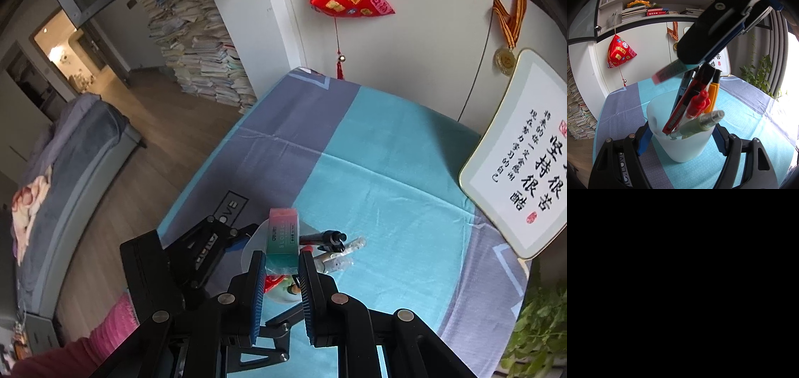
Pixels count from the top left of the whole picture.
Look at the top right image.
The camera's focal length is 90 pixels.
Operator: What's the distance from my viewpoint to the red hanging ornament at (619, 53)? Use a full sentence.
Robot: Looking through the camera, the red hanging ornament at (619, 53) is about 32.0 centimetres away.
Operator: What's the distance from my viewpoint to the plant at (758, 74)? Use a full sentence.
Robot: Looking through the camera, the plant at (758, 74) is about 41.6 centimetres away.
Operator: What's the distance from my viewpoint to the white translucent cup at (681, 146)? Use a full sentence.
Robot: Looking through the camera, the white translucent cup at (681, 146) is about 7.1 centimetres away.
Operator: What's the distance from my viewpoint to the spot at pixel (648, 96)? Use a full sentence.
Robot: Looking through the camera, the spot at pixel (648, 96) is about 27.7 centimetres away.
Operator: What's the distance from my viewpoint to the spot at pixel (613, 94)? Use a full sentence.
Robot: Looking through the camera, the spot at pixel (613, 94) is about 31.1 centimetres away.
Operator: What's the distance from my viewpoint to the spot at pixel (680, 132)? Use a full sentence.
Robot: Looking through the camera, the spot at pixel (680, 132) is about 8.1 centimetres away.
